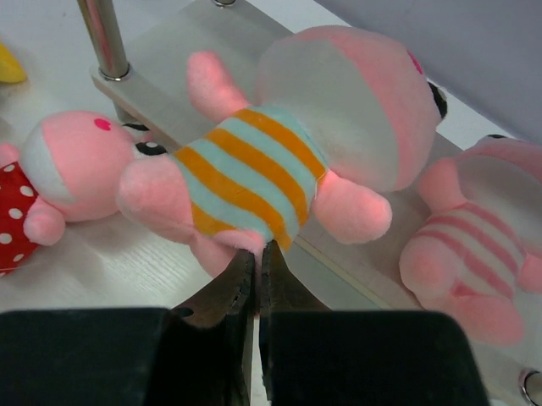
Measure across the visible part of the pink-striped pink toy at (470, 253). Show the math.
Real span ≈ 14.7 cm
Edge pixels: (470, 148), (470, 336)
Span in the image = 336 - 148 = 188 px
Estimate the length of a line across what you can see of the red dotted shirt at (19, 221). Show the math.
Real span ≈ 7.8 cm
Edge pixels: (19, 167), (19, 266)
Span in the image = 266 - 167 = 99 px
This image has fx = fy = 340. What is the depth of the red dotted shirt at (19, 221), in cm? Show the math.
Depth = focal length * real span / span in the image = 340 * 7.8 / 99 = 26.8 cm
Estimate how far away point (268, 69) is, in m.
0.175
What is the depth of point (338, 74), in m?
0.159
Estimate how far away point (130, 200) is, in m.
0.138
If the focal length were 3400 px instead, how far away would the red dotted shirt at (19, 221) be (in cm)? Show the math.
Depth = focal length * real span / span in the image = 3400 * 7.8 / 99 = 267.9 cm
